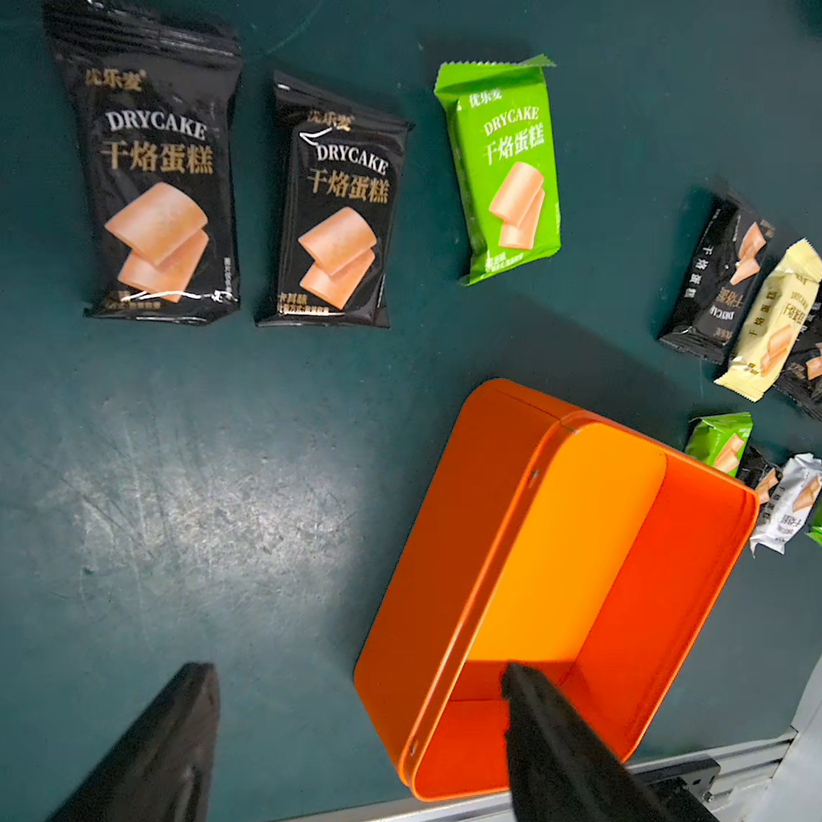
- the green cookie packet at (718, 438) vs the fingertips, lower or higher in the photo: higher
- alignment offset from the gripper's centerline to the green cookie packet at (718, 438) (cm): right by 23, then down by 6
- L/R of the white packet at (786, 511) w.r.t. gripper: right
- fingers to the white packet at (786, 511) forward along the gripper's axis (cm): 25
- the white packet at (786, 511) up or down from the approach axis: down
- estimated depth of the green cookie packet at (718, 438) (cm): 31
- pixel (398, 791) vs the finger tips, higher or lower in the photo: lower
